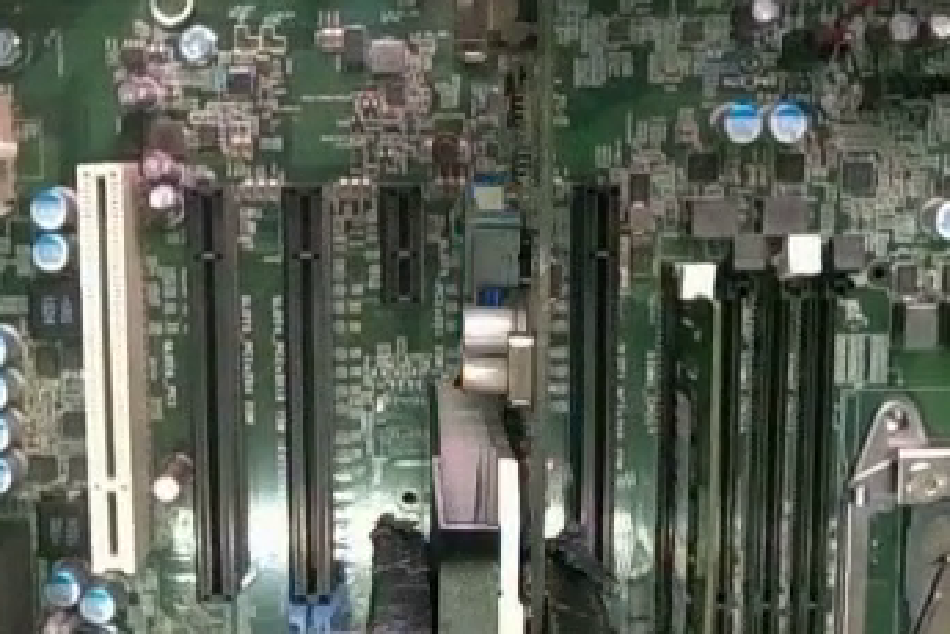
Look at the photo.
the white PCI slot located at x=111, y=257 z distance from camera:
9 in.
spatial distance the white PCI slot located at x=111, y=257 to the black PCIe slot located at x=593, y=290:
4 in.
